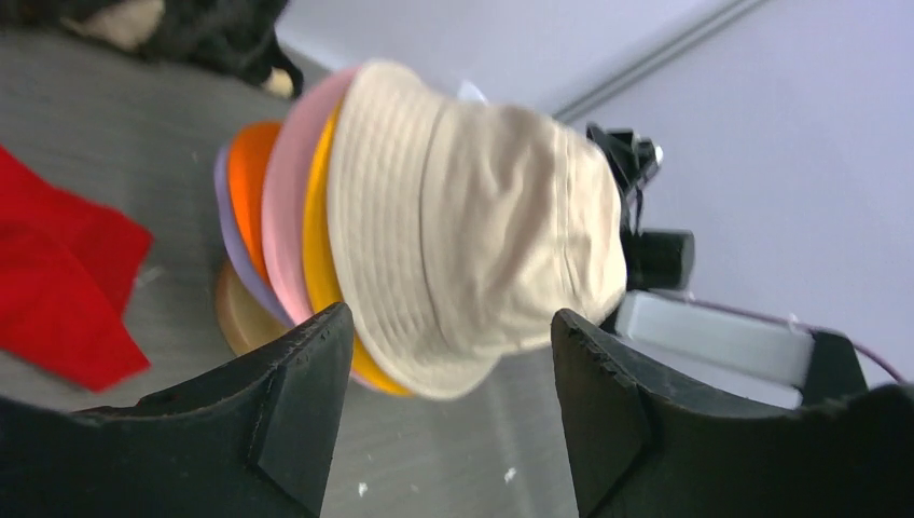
Query: If I stand where the camera is, which way do I move my hand to go from the beige hat at [474, 205] to the yellow hat at [321, 283], right or left?
Result: Left
Query: If the photo is flipped horizontally, on which side of the yellow hat at [321, 283] would the beige hat at [474, 205] appear: left or right?
Result: Left
Query: If y coordinates were measured upward from the bottom edge of the photo, which of the yellow hat at [321, 283] or the beige hat at [474, 205] would have the larger y?
Result: The beige hat
